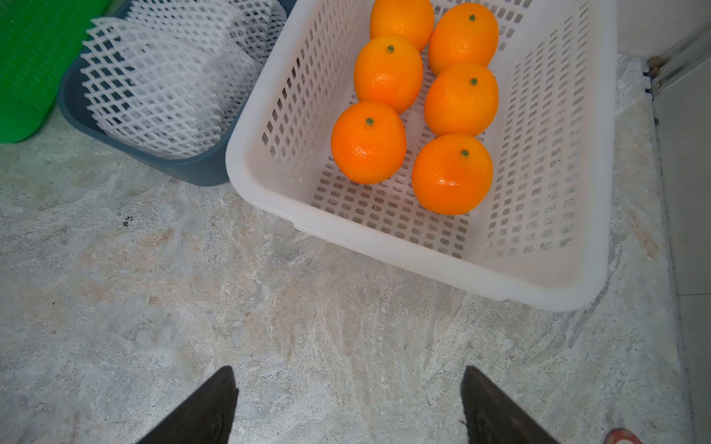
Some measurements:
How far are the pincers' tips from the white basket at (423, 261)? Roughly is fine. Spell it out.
Ninety-two millimetres
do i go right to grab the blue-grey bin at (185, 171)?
No
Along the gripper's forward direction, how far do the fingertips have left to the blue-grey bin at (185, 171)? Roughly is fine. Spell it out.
One hundred sixty-eight millimetres
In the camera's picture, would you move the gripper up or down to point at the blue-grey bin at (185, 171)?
Up
